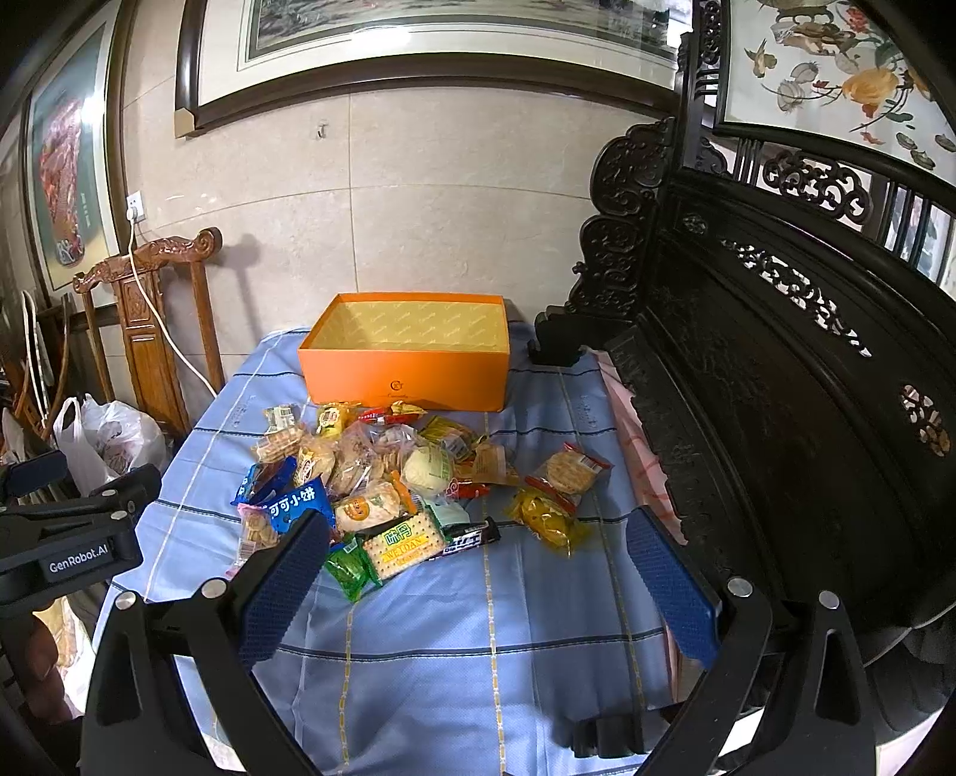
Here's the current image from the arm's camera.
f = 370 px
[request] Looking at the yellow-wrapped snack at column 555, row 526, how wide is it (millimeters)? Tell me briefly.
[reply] About 47 millimeters.
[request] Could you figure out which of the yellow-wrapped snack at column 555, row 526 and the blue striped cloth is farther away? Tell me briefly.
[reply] the yellow-wrapped snack
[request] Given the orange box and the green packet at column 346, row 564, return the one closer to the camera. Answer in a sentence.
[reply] The green packet is closest.
